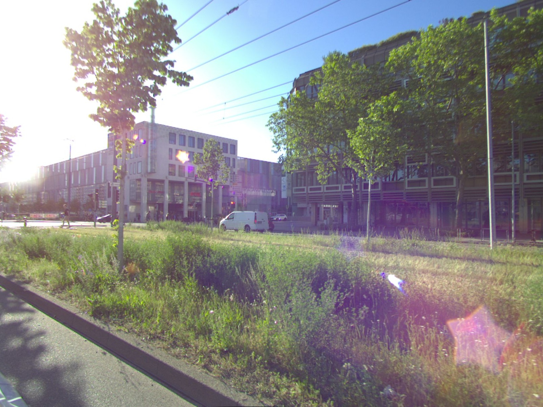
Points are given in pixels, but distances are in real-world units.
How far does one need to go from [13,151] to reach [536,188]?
3732 cm

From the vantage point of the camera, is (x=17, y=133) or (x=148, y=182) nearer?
(x=17, y=133)

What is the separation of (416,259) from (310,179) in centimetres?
3713

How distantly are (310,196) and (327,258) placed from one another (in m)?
37.2

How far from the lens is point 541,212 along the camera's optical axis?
33.5m

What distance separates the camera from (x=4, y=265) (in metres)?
8.27

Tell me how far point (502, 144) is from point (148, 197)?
2557 inches

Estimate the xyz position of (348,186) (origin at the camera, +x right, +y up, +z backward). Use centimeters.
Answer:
(958, 214, -4302)

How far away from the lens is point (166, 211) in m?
74.2

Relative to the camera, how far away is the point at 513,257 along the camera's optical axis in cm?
1149

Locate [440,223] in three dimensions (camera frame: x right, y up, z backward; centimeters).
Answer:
(1882, -219, -3880)

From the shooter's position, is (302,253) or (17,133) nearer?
(302,253)

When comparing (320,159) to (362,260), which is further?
(320,159)

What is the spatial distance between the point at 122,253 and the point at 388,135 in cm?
1088

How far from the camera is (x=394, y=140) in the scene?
555 inches

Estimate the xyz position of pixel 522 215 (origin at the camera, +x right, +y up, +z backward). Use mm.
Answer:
(25877, -1186, -36317)

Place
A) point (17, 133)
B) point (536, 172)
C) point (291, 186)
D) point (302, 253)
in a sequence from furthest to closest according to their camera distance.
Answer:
point (291, 186) > point (536, 172) > point (17, 133) > point (302, 253)

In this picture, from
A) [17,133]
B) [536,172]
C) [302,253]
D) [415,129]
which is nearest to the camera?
[302,253]

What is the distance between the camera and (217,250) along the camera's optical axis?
699cm

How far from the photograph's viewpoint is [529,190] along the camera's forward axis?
31.5m

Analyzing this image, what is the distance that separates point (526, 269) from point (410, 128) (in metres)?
19.5

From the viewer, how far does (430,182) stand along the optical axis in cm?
3556

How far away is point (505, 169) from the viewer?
3738cm
